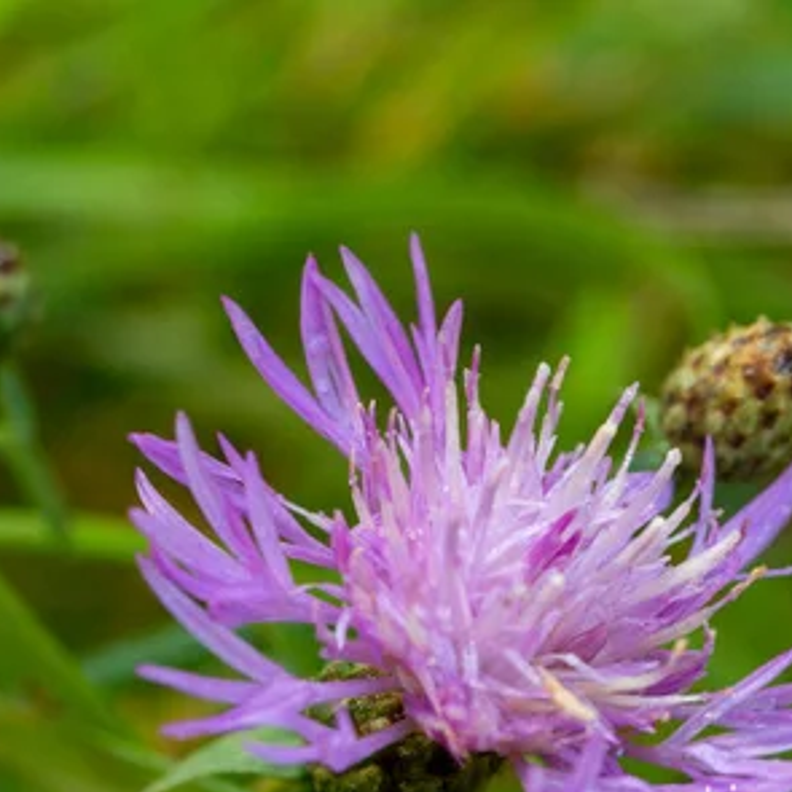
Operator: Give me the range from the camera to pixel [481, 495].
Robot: 143mm
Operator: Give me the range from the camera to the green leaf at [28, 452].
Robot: 181mm
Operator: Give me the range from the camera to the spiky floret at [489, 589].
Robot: 142mm
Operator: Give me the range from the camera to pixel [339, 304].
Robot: 148mm
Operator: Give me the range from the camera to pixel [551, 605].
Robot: 142mm
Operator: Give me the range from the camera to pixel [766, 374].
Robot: 161mm
